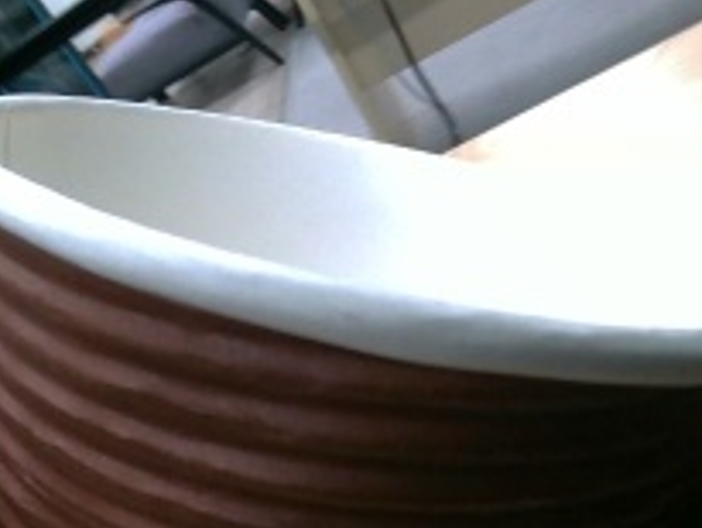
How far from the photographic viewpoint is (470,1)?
1.489 meters

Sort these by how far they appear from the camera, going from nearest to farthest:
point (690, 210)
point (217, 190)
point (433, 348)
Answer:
point (433, 348)
point (217, 190)
point (690, 210)

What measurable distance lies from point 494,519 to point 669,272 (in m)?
0.056

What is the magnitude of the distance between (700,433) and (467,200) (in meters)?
0.064

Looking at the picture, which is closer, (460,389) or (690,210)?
(460,389)

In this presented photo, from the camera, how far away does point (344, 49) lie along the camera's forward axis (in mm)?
1515

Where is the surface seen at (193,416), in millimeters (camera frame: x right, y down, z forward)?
(-11, 11, 51)

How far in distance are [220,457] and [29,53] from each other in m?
1.197

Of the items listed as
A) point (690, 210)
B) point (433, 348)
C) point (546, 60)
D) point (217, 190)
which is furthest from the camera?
point (546, 60)

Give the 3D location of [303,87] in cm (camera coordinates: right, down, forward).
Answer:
(-19.3, -67.4, 287.1)

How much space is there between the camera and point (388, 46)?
4.974 feet

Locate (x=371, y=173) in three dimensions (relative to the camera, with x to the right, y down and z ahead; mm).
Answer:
(3, -15, 124)

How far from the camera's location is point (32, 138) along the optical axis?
0.289 ft

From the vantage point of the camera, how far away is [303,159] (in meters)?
0.122

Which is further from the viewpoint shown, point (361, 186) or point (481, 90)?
point (481, 90)

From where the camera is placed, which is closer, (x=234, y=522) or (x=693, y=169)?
(x=234, y=522)

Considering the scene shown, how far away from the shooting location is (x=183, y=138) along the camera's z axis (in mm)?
111

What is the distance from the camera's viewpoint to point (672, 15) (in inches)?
73.84

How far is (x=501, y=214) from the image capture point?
0.119 meters

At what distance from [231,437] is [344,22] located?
4.967ft

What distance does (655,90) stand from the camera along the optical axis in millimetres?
414

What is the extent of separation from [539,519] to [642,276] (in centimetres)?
5.4

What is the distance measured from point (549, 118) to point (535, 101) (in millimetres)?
1499
